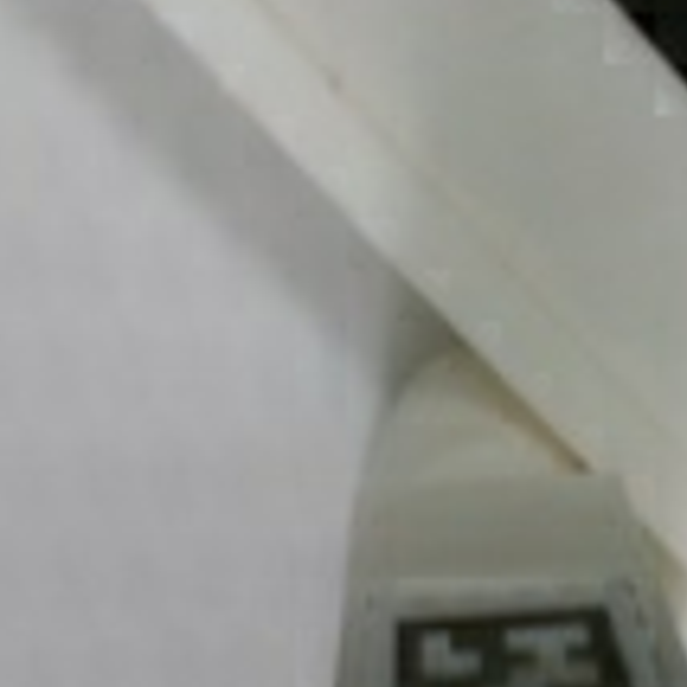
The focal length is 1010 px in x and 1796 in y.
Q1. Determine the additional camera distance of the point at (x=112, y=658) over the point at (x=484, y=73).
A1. about 4.3 cm

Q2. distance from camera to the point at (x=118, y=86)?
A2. about 14.3 cm

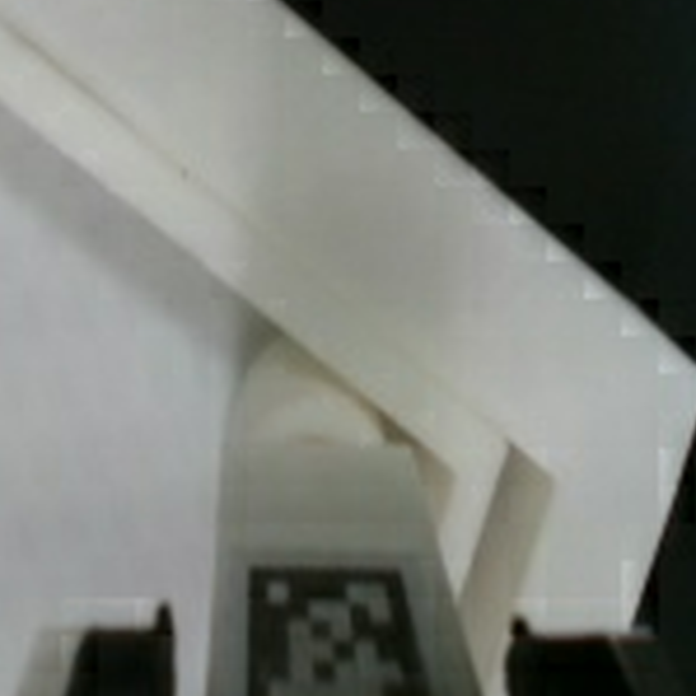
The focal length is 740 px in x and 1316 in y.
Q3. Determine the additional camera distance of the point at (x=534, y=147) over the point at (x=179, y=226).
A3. about 3.1 cm

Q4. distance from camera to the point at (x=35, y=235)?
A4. about 14.1 cm

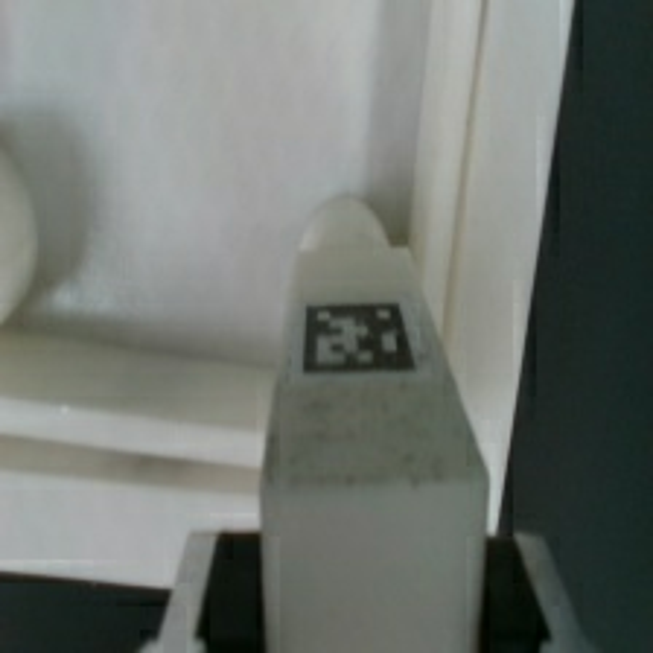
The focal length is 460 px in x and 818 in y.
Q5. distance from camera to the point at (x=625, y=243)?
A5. about 15.2 cm

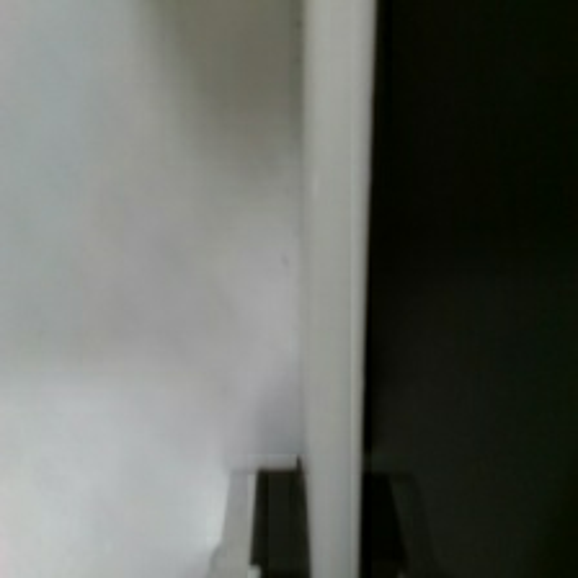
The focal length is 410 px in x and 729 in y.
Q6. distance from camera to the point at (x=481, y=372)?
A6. about 9.5 cm

